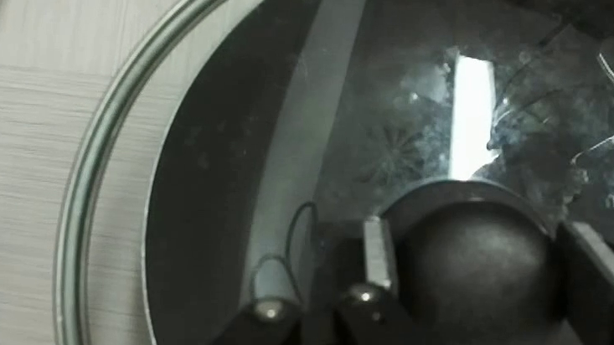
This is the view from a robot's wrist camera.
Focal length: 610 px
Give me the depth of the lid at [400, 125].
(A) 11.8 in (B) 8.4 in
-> B
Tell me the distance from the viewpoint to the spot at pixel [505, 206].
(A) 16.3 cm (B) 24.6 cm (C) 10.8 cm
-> A
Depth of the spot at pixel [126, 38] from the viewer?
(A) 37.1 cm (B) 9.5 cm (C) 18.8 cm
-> A
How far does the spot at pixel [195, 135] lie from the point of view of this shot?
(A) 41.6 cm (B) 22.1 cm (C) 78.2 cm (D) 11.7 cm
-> B
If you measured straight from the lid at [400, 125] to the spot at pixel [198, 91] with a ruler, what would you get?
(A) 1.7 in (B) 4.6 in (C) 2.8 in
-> C
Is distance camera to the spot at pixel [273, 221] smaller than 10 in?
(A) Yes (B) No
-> A
